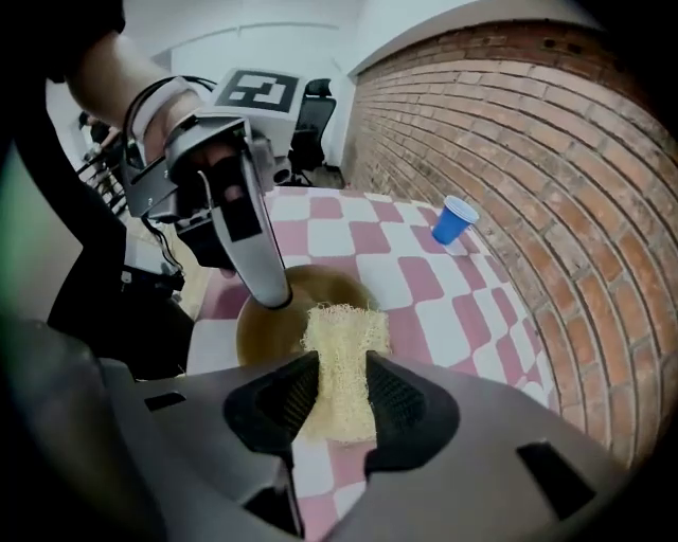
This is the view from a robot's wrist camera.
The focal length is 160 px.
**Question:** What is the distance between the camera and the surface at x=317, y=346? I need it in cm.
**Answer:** 11.7cm

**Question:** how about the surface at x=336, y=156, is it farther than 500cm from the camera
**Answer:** no

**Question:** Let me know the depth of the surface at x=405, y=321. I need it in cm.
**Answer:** 19.7cm

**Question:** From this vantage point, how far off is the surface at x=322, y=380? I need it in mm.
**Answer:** 101mm

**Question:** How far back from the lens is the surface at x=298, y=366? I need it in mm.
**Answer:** 84mm

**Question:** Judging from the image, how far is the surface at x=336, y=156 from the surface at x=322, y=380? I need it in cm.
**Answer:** 295.0cm

